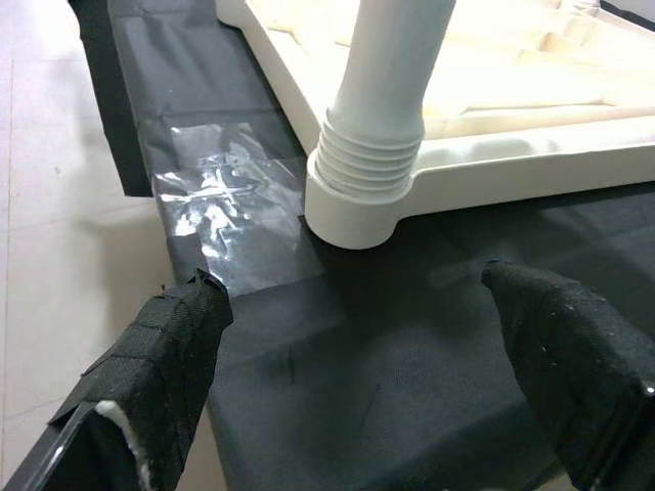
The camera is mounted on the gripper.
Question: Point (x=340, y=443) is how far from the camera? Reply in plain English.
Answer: The depth at point (x=340, y=443) is 169 mm.

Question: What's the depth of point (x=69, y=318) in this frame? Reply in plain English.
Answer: Along the camera's viewing axis, point (x=69, y=318) is 888 mm out.

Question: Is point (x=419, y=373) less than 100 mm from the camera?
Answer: No.

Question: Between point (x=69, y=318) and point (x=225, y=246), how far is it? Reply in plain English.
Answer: The vector from point (x=225, y=246) to point (x=69, y=318) has a length of 845 mm.

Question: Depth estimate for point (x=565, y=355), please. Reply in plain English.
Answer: From where the picture was taken, point (x=565, y=355) is about 75 mm away.

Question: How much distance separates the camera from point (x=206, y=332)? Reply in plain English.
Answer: The distance from the camera to point (x=206, y=332) is 88 mm.

